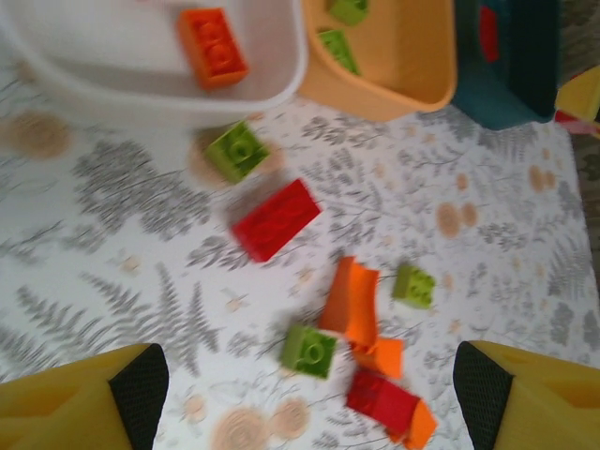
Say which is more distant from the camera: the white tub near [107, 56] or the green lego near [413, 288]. green lego
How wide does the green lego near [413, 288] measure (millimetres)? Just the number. 34
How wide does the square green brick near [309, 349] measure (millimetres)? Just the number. 36
